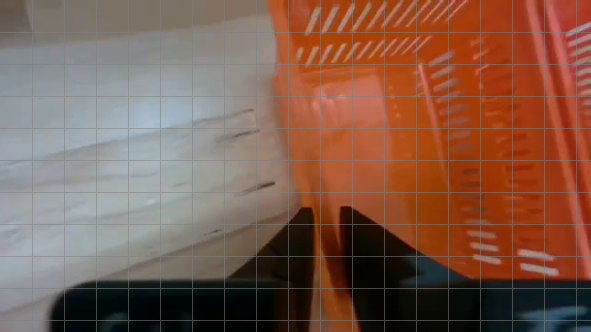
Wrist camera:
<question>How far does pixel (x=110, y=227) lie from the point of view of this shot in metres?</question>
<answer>About 0.134 m</answer>
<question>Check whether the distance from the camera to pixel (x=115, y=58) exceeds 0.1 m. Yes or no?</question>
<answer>Yes</answer>
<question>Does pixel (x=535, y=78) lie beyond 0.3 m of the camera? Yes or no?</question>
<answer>No</answer>
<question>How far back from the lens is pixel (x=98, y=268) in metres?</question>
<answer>About 0.132 m</answer>
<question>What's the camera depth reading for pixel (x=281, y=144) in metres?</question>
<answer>About 0.155 m</answer>
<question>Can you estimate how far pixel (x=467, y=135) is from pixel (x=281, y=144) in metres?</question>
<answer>About 0.106 m</answer>
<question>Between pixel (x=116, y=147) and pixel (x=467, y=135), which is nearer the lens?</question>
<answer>Pixel (x=116, y=147)</answer>
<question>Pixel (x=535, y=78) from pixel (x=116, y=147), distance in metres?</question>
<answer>About 0.192 m</answer>
